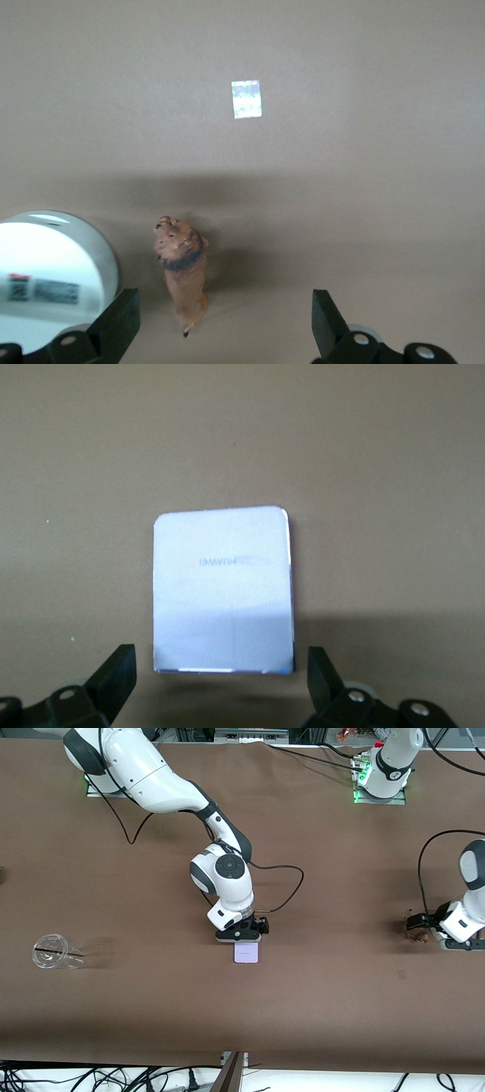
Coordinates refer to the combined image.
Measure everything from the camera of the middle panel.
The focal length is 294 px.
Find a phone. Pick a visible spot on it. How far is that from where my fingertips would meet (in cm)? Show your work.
Where the fingertips would meet: pixel (225, 653), depth ~ 16.4 cm
Phone: pixel (224, 592), depth ~ 15.5 cm
Ahead = object depth - fingertip depth = 15.5 - 16.4 = -0.9 cm
Right of the fingertips ~ 0.0 cm
Down from the fingertips ~ -3.6 cm
Total distance = sqrt(ahead**2 + right**2 + down**2) = sqrt((-0.9)**2 + 0.0**2 + (-3.6)**2) = 3.7 cm
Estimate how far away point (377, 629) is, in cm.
15.9
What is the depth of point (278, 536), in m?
0.154
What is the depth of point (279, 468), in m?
0.178
